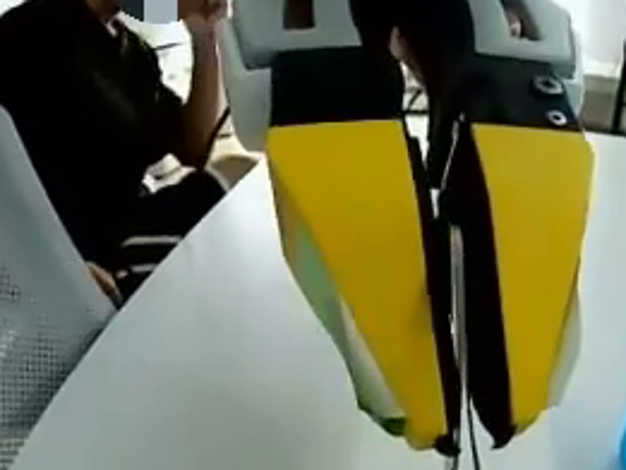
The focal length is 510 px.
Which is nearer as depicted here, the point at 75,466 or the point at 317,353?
the point at 75,466

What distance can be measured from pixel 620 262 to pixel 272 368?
238 mm

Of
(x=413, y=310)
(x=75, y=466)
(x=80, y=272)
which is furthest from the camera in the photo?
(x=80, y=272)

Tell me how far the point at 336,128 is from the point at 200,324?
8.65 inches

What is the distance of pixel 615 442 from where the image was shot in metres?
0.159

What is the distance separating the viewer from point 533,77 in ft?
0.276

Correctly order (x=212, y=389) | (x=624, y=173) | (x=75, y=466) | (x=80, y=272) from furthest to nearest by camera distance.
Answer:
(x=624, y=173) > (x=80, y=272) > (x=212, y=389) > (x=75, y=466)

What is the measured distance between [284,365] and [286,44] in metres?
0.171

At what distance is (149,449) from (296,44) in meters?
0.169

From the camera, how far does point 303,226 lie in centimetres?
6.7

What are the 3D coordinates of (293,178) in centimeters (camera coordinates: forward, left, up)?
(7.0, 0.3, 0.8)

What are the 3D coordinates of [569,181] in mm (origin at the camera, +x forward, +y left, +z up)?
(69, -38, 9)

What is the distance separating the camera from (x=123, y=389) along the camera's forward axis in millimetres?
229

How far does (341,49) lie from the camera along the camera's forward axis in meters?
0.087

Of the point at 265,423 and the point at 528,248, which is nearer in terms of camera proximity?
the point at 528,248

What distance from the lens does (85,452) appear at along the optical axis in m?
0.192

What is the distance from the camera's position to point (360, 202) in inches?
2.63

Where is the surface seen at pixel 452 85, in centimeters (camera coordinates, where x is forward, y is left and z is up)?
(8.5, -2.3, 2.7)

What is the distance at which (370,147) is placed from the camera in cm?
7.1

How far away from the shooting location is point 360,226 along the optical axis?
6.5cm

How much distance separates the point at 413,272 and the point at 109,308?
0.282 m

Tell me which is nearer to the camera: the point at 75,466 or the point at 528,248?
the point at 528,248
